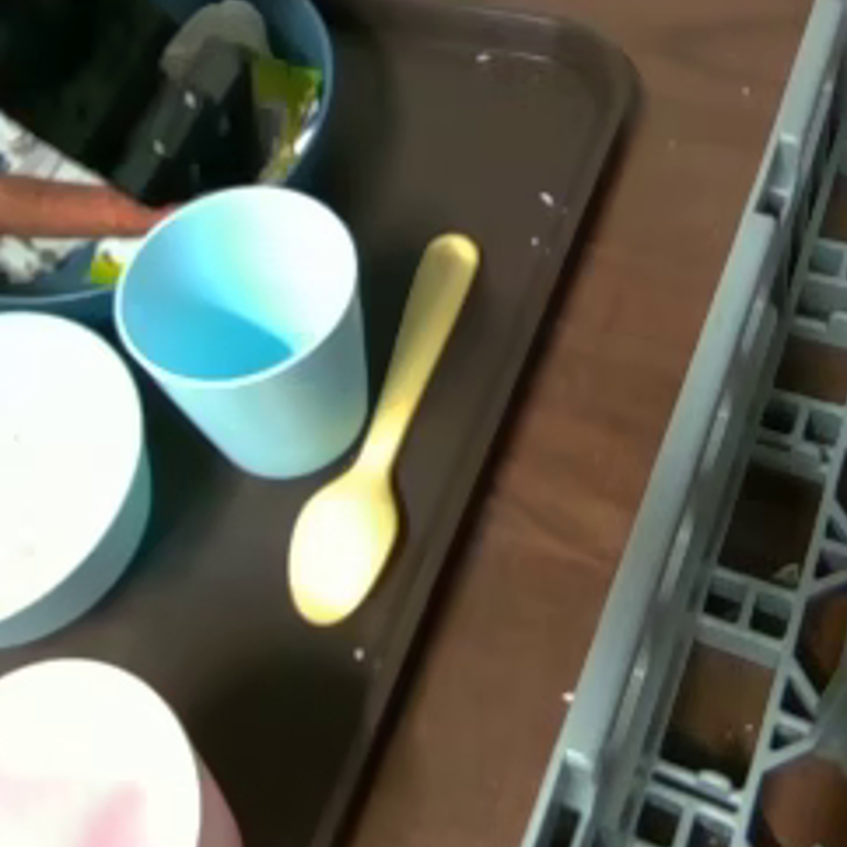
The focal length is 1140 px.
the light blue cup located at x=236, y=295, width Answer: approximately 0.095 m
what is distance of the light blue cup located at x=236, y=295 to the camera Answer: approximately 0.395 m
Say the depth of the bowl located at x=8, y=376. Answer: approximately 0.412 m
